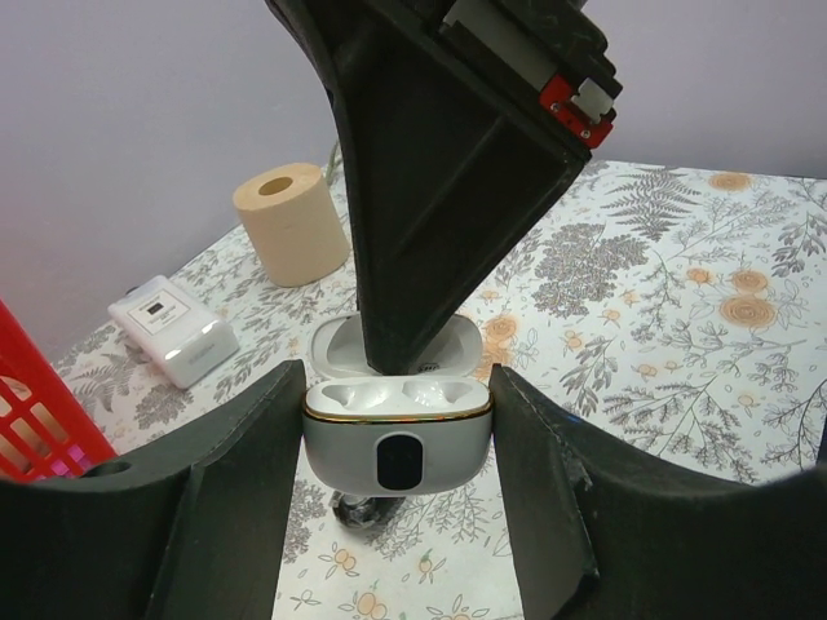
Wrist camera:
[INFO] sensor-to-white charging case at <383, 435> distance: 131 mm
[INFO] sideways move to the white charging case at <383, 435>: 4 mm to the left
